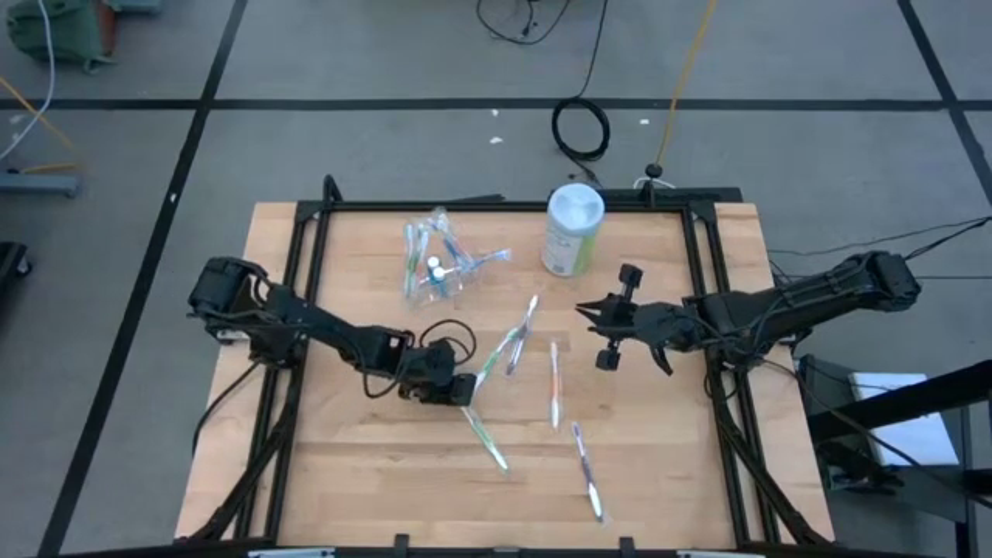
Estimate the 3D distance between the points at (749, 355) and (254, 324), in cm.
85.4
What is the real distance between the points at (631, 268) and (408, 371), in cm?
40.8
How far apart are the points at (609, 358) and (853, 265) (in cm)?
36.6
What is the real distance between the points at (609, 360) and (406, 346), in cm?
33.9
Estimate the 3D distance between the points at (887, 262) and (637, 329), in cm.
36.7
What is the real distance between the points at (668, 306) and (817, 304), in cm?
21.8
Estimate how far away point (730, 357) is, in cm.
91.7
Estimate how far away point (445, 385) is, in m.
0.919
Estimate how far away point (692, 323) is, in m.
0.702
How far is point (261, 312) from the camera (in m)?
0.680
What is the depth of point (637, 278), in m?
0.825
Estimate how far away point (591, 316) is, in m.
0.840
